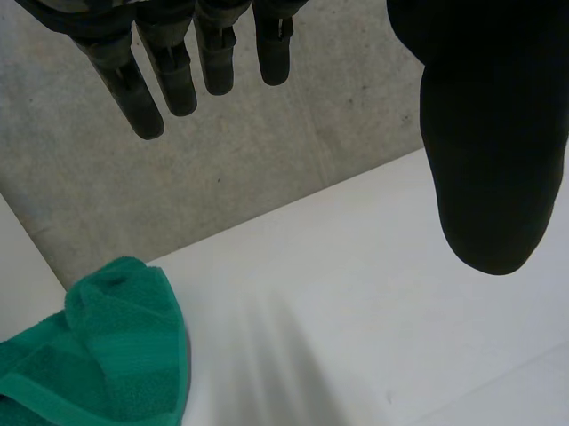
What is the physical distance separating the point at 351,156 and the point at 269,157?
0.583ft

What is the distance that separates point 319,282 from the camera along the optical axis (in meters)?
0.405

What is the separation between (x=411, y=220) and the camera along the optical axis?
46.9cm

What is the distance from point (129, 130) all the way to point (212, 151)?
0.153 meters

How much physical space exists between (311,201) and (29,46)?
54.9cm

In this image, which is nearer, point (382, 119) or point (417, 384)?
point (417, 384)

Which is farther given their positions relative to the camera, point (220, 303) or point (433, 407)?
point (220, 303)

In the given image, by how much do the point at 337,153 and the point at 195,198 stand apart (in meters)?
0.308

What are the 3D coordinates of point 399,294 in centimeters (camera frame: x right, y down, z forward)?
(11.1, 7.6, 33.8)

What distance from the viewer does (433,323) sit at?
29.0 centimetres

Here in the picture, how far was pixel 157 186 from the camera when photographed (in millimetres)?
673

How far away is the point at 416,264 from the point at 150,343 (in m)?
0.280

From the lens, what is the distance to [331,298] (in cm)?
37.0

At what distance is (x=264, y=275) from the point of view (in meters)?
0.468

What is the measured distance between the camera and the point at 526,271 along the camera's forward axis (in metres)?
0.307

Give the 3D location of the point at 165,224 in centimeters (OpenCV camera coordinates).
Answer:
(-23.9, 1.8, 69.6)

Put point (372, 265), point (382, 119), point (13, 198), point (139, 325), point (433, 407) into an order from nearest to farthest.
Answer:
point (433, 407) < point (139, 325) < point (372, 265) < point (13, 198) < point (382, 119)

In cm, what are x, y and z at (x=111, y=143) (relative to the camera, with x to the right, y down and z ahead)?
(-31.7, -13.3, 63.3)

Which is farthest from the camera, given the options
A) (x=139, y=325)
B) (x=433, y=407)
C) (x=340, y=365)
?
(x=139, y=325)

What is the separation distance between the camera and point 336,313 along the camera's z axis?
34.4 cm

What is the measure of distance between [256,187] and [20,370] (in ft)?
1.587

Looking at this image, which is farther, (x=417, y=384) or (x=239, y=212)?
(x=239, y=212)

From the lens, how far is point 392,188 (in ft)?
1.976
